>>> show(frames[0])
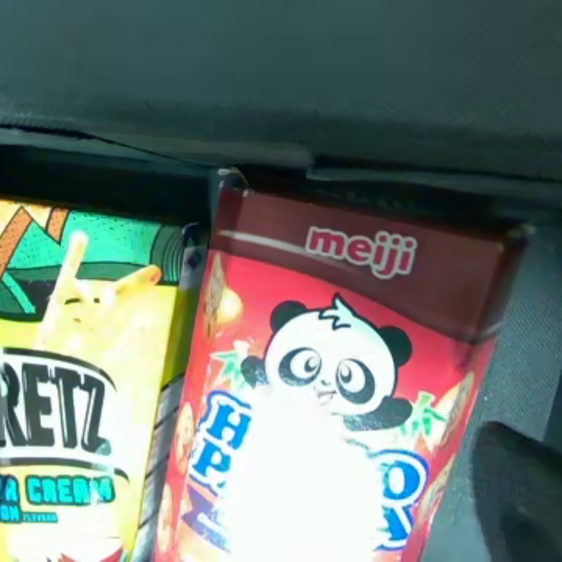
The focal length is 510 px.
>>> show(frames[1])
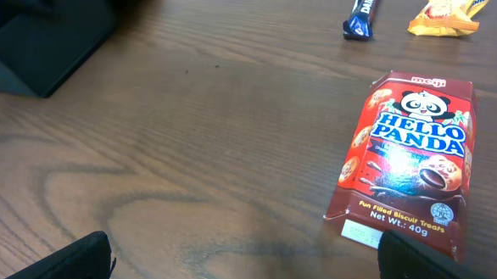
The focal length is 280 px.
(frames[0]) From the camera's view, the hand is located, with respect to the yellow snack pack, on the right.
